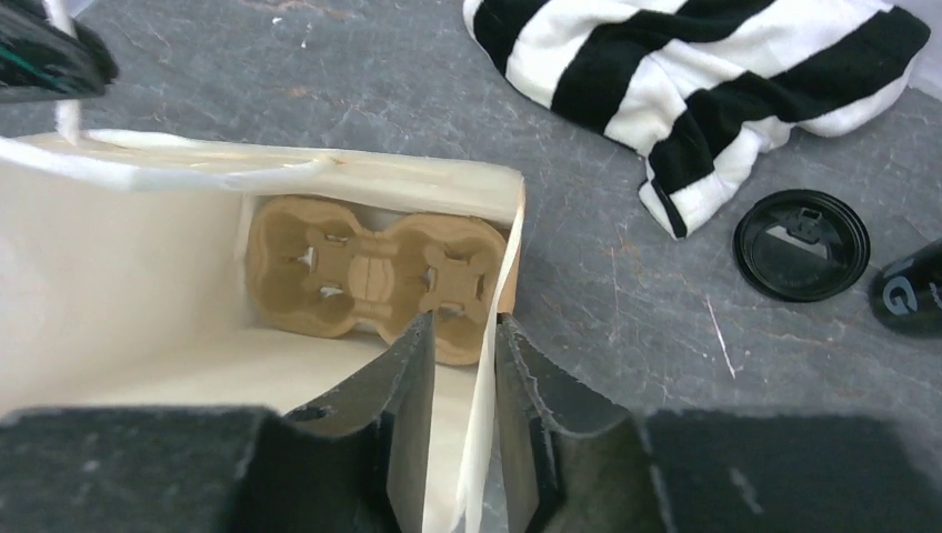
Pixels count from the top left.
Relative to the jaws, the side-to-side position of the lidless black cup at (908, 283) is 32.5cm to the right.
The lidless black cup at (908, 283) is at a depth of 35.0cm.
